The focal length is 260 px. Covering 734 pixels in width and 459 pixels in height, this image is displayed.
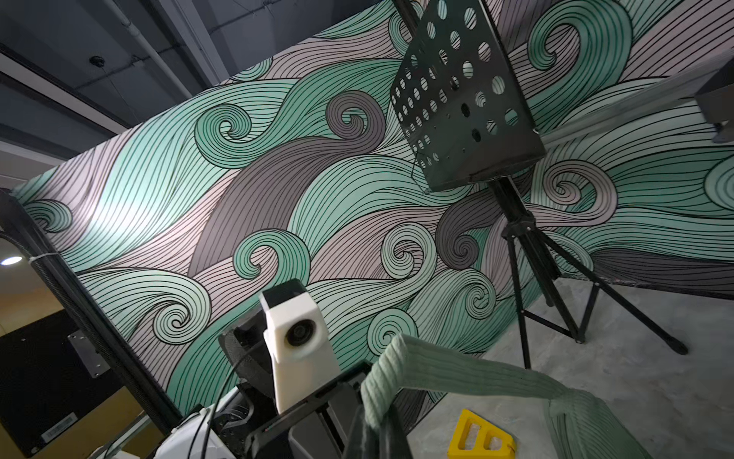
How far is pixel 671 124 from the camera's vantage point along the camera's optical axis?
0.447 metres

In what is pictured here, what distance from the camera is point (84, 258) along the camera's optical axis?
56.9cm

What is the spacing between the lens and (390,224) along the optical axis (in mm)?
711

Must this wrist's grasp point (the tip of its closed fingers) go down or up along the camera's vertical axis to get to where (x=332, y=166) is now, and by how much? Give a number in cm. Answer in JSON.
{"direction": "up", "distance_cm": 20.2}

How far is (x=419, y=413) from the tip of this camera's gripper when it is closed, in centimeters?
72.6

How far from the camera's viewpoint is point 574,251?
2.548 feet

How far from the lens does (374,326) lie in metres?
0.702

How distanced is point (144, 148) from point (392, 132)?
603mm

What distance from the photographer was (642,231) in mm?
582

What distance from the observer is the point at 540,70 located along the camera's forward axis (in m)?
0.594

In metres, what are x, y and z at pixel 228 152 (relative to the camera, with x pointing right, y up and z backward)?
(-0.356, 0.170, -0.633)

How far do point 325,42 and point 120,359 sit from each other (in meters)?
0.834

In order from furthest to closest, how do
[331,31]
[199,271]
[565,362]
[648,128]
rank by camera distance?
[331,31], [199,271], [565,362], [648,128]

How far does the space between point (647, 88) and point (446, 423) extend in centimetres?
73.3

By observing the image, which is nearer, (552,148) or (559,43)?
(559,43)

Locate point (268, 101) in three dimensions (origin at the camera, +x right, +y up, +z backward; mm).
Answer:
(-267, 297, -655)

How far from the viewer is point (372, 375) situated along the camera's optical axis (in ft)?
0.309

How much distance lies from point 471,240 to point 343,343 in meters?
0.451

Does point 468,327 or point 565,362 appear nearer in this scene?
point 565,362

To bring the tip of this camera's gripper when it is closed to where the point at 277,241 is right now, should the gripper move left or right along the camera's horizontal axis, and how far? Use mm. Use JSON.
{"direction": "left", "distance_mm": 248}

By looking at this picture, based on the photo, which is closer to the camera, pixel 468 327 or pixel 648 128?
pixel 648 128

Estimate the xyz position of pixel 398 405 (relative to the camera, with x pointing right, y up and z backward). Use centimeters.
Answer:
(6.8, -44.5, -68.7)

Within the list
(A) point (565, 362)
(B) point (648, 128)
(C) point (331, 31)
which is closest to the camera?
(B) point (648, 128)

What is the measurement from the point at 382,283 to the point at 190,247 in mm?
480

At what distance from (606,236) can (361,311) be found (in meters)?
0.659

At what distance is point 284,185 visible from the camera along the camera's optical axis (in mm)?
657

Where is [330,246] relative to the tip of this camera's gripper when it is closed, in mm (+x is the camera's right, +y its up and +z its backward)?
(-118, 1, -585)
